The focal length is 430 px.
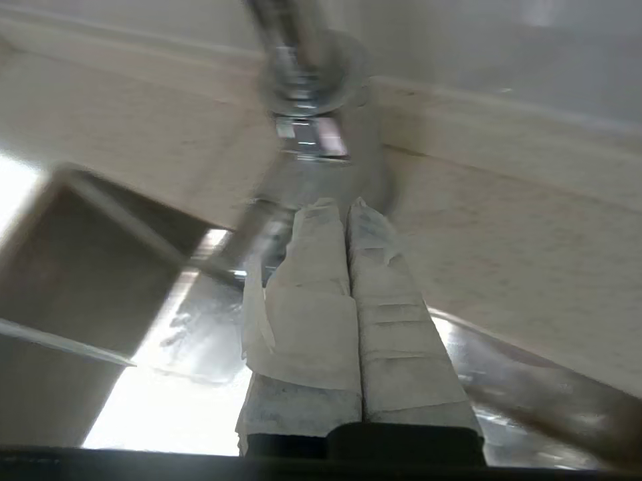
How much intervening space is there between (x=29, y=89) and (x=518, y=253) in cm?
45.7

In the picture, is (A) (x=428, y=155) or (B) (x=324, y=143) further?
(A) (x=428, y=155)

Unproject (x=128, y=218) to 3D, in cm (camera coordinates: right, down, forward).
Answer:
(-19.7, -2.2, 43.1)

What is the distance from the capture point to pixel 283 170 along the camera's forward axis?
0.669 feet

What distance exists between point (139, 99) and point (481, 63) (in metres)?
0.280

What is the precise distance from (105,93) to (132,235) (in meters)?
0.148

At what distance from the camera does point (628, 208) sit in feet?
0.753

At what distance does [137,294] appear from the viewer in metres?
0.488

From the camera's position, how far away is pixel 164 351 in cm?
50.0

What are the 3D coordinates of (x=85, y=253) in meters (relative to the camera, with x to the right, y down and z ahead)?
(-0.232, 0.013, 0.414)

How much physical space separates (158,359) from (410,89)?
0.417 meters

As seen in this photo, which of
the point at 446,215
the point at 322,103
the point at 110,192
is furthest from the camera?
the point at 110,192

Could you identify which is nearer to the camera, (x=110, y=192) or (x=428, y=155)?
(x=428, y=155)

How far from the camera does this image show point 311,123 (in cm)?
18.1

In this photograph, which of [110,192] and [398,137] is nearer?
[398,137]

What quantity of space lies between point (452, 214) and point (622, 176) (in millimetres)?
82

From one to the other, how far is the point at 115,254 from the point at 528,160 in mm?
391

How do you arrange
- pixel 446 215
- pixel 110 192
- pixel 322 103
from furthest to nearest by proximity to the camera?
pixel 110 192 → pixel 446 215 → pixel 322 103

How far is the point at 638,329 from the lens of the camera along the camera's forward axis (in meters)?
0.211

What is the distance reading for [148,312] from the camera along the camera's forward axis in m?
0.511

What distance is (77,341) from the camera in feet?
1.435

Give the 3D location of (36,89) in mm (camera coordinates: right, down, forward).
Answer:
(-279, -148, 407)

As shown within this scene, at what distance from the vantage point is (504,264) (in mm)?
237
